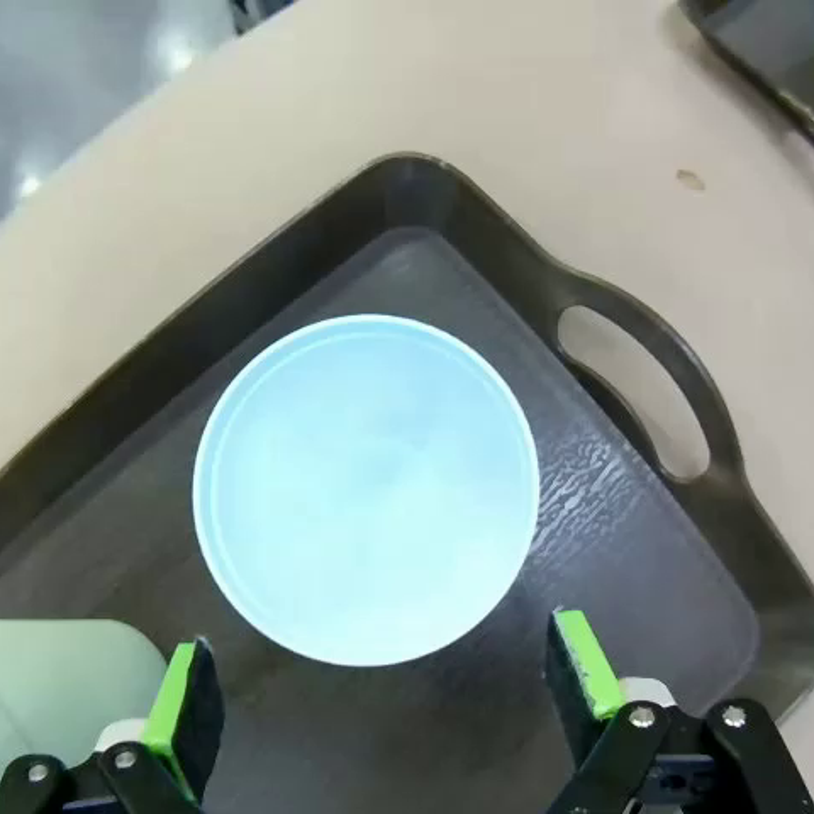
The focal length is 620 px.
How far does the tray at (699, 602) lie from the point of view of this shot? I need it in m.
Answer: 0.211 m
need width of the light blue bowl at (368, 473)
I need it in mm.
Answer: 110 mm
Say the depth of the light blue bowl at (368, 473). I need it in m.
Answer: 0.192 m
